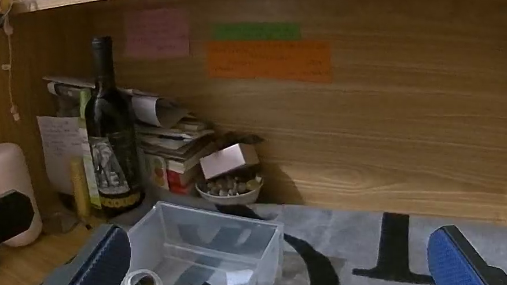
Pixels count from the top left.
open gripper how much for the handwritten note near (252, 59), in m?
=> 0.059 m.
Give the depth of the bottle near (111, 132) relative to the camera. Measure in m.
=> 0.449 m.
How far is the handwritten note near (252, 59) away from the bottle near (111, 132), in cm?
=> 24.4 cm.
